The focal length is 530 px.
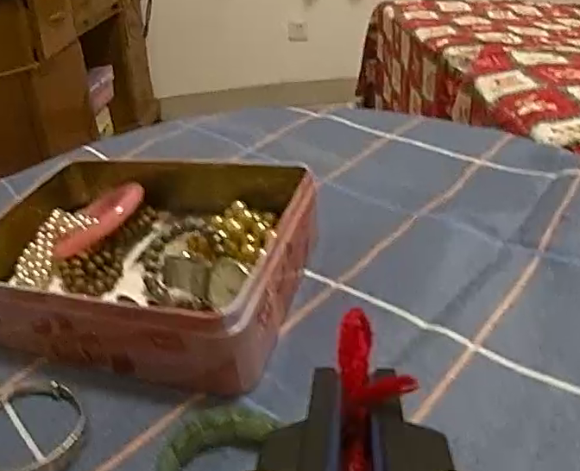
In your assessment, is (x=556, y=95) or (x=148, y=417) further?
(x=556, y=95)

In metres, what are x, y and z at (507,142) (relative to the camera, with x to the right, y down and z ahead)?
(0.187, -0.082, 0.426)

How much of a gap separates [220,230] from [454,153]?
0.707 ft

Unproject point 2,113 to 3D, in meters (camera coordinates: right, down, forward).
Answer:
(-0.714, -0.300, 1.143)

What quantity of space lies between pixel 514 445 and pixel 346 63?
230.7 centimetres

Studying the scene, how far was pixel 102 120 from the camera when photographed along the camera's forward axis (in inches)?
70.60

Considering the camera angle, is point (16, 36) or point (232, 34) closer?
point (16, 36)

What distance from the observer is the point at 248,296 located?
23.1 centimetres

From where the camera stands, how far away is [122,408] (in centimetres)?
23.6

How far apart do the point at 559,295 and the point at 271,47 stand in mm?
2205

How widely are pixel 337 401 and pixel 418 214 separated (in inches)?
10.79

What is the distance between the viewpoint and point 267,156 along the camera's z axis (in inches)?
17.87

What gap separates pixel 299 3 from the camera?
2163 millimetres

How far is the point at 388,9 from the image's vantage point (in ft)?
4.149

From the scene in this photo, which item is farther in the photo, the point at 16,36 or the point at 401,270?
the point at 16,36

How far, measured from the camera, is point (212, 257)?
31.8cm

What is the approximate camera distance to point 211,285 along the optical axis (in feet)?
0.927

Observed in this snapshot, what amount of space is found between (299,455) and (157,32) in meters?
2.392

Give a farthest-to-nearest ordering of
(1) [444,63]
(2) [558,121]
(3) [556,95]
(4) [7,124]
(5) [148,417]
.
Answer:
(4) [7,124]
(1) [444,63]
(3) [556,95]
(2) [558,121]
(5) [148,417]

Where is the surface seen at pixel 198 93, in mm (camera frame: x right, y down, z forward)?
(-433, -654, 2370)

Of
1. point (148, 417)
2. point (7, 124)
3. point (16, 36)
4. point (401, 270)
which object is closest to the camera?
point (148, 417)

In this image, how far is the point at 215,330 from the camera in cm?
22.0

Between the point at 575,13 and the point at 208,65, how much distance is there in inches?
62.93
